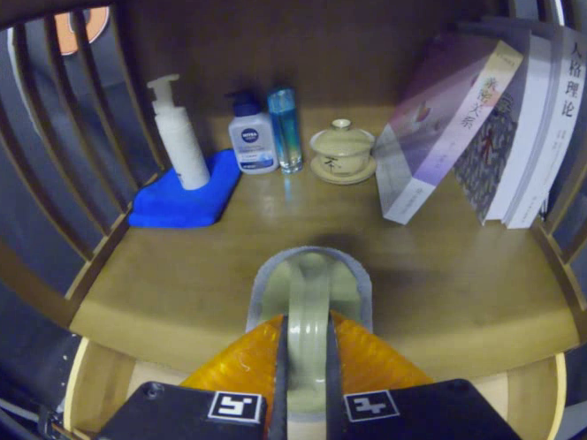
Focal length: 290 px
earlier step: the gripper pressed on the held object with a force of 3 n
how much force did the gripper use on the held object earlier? it used a force of 3 n.
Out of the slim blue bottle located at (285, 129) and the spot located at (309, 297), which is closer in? The spot located at (309, 297)
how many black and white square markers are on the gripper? there are two square markers on the gripper.
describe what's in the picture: a gripper with orange fingers holds a pale green object over a wooden surface, with a cloth, some bottles, a lidded cup and a few books lined up at the back.
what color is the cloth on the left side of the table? the cloth is bright blue.
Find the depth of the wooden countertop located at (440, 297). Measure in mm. Around 224 millimeters
